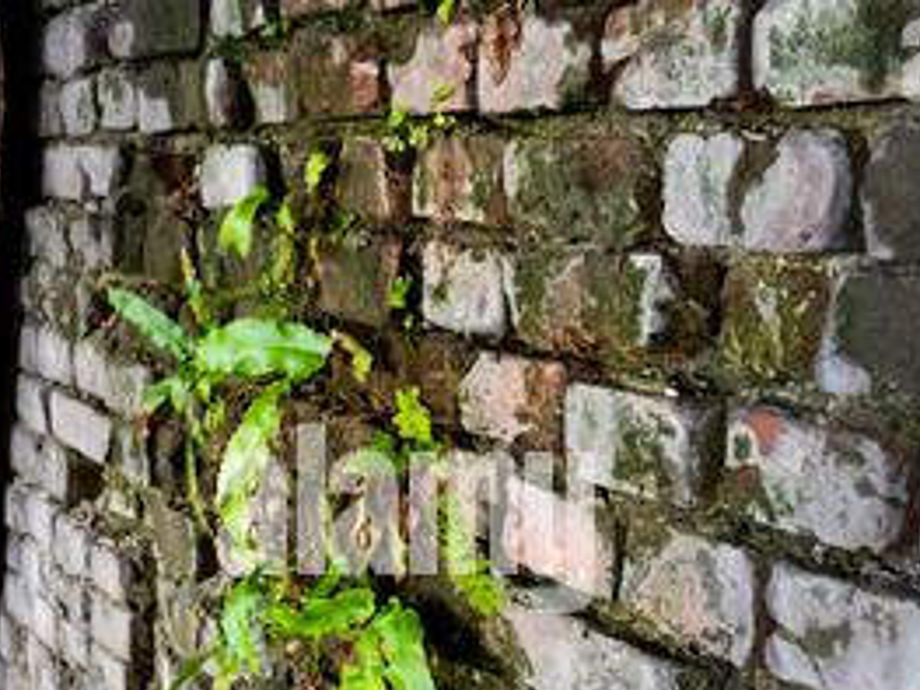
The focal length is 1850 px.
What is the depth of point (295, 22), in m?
2.179
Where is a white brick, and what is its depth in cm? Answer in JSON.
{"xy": [858, 646], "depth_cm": 156.8}
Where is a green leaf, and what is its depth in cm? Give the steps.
Pixel: (246, 471)
Edges: (236, 558), (271, 387)
Apparent size = sqrt((271 - 236)^2 + (558 - 387)^2) = 175 px
Actual size ≈ 20.2 cm
Distance = focal length * actual size / apparent size = 1850 * 20.2 / 175 = 213.5 cm
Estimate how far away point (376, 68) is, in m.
2.034
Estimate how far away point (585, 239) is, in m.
1.779
